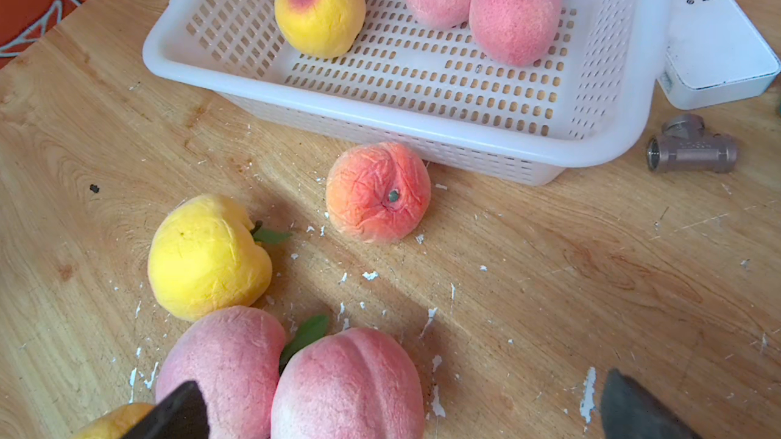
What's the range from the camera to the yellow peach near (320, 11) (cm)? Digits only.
35.9

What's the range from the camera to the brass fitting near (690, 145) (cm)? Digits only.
27.7

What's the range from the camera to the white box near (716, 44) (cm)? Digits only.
31.3

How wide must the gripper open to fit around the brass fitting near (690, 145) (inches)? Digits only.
1.5

